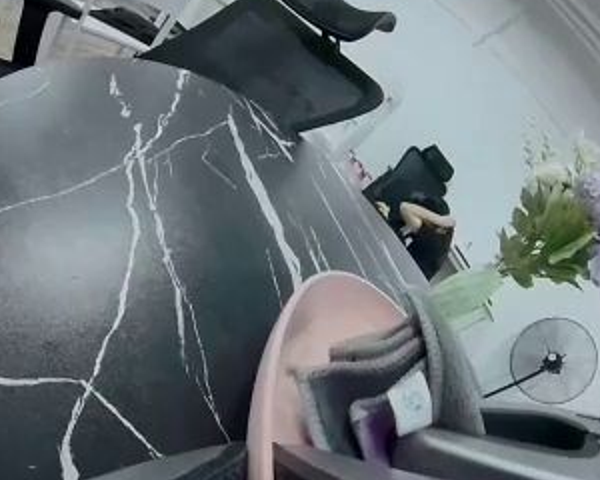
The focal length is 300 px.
Q: I'd like the distance from the camera to the spot at pixel (117, 67). (in cm)
A: 21.7
Q: What depth would a depth sensor at the camera report for the spot at pixel (97, 145) (cm)?
A: 14.3
Q: camera to the spot at pixel (107, 319) distance pls
(in cm)
A: 9.1
Q: Verify: the spot at pixel (479, 115) has smaller depth from the camera than the spot at pixel (261, 247). Reply YES or NO.
A: NO
Q: Give me the range from the camera to the spot at pixel (481, 339). (in cm)
A: 250.1
Q: What is the distance between the camera and the spot at pixel (281, 223) (cm)?
A: 25.4
